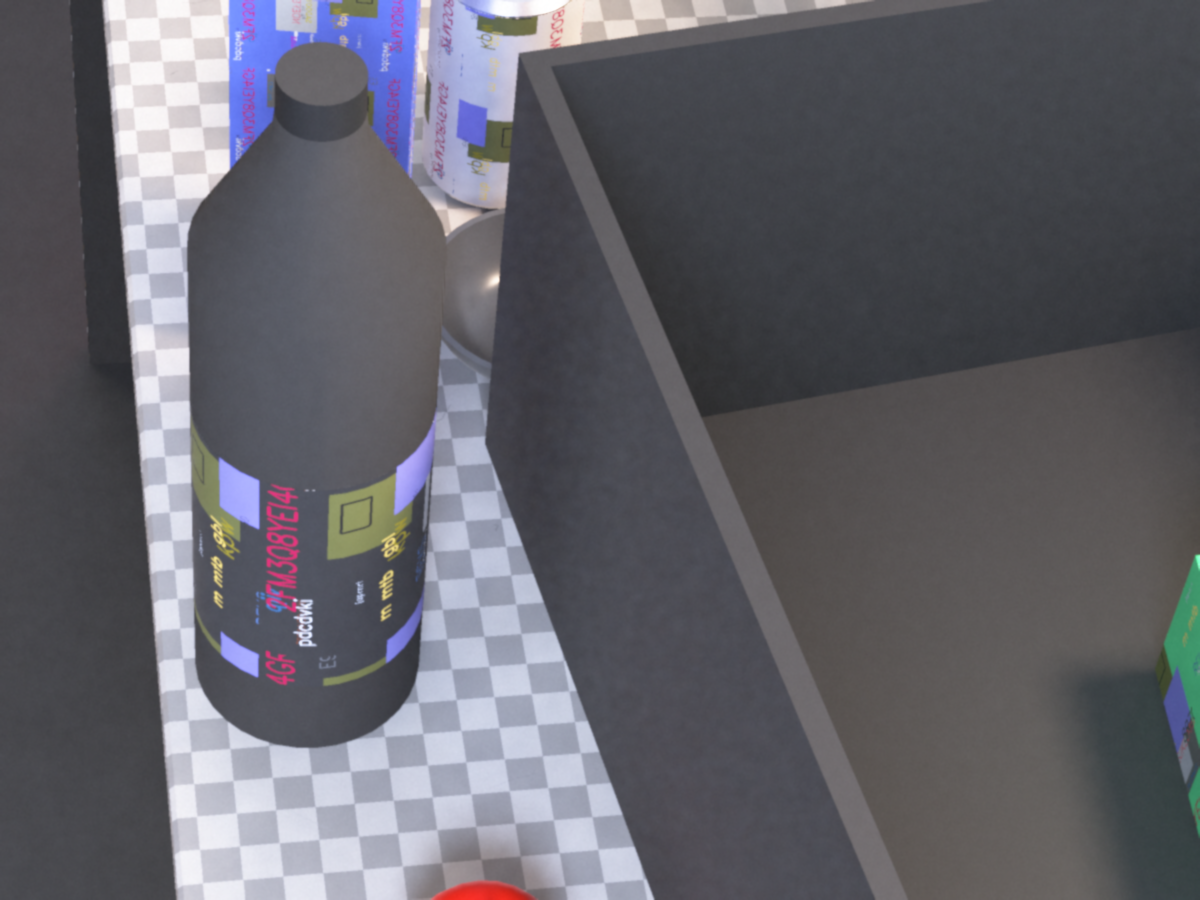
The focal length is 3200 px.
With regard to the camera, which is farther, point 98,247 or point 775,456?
point 98,247

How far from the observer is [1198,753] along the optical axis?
1235 mm

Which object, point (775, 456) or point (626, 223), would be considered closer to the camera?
point (626, 223)

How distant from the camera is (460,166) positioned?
4.633 ft

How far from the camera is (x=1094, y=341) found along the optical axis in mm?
1401

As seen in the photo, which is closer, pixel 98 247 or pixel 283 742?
pixel 283 742

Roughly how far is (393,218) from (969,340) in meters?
0.390

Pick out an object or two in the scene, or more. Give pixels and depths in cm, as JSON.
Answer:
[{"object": "bottle", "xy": [312, 415], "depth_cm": 108.6}]

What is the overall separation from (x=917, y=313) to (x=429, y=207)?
0.324 metres

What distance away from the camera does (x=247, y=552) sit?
1.151 metres

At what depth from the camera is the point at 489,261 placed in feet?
4.568

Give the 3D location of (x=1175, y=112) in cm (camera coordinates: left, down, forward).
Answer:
(-23.3, -13.7, 129.9)

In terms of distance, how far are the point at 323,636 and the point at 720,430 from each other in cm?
24.3

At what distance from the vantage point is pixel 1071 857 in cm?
122.6

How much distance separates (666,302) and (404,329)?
240 millimetres

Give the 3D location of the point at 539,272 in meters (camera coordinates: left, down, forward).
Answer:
(0.023, -0.067, 1.202)

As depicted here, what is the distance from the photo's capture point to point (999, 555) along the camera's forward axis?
132.1 cm

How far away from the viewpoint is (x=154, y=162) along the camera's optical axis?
143.3 centimetres
